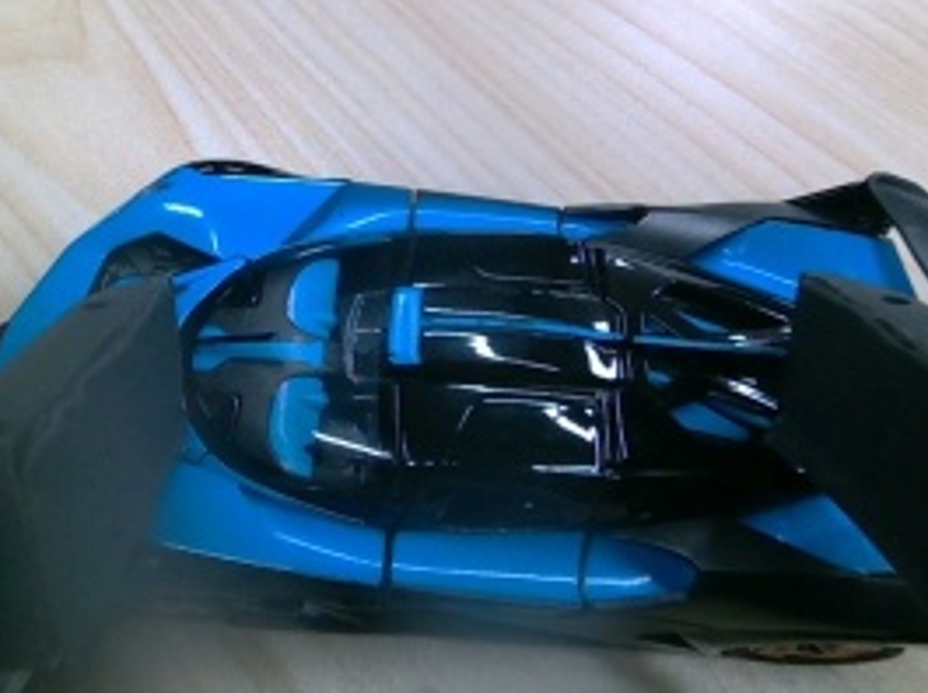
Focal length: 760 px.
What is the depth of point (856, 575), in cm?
9.2
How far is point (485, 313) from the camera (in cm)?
10.1
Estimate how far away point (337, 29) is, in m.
0.182
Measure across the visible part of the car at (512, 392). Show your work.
Real size ~ 6.1 cm
Edges: (507, 629), (516, 206)
Size in the image = sqrt((516 - 507)**2 + (629 - 206)**2) = 423 px
